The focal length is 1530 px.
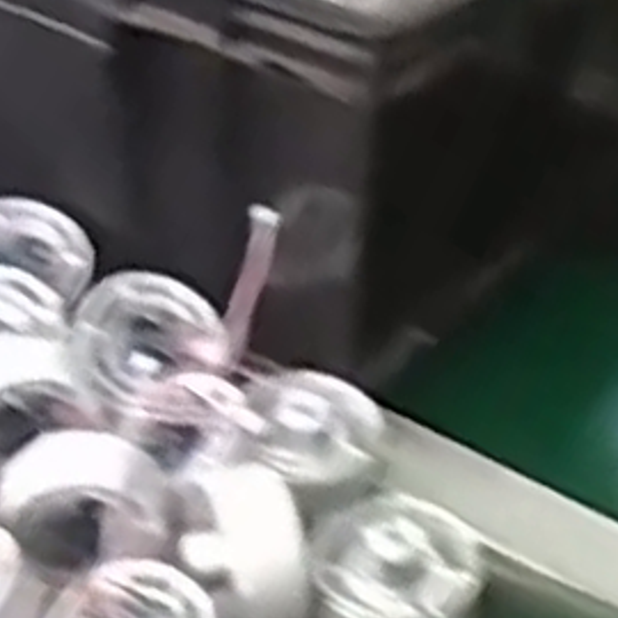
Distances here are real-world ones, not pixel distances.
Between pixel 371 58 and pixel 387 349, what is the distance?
144 mm

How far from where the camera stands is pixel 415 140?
1.808ft

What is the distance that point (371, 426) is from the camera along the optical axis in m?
0.564

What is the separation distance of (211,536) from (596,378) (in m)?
0.420

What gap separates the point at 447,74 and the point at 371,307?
0.095 meters

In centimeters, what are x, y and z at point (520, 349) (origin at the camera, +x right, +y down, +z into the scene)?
(10.5, 2.0, 76.4)

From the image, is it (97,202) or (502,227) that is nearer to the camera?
(97,202)

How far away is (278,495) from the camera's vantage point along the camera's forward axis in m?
0.499

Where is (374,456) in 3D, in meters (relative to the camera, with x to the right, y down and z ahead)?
(0.024, 0.054, 0.562)

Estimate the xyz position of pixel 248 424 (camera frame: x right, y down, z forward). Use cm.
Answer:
(-2.1, 4.0, 53.2)

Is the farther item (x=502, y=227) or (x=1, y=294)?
(x=502, y=227)

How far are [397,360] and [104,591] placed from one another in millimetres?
189

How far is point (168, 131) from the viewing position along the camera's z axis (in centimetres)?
58.2

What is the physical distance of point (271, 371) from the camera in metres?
0.574

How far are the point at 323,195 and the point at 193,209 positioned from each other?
7.2 centimetres

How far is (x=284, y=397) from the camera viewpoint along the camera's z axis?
565 mm

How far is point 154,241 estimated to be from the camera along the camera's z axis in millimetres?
614

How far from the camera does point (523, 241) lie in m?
0.700

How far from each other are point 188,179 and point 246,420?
110 millimetres

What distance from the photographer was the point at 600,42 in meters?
0.669
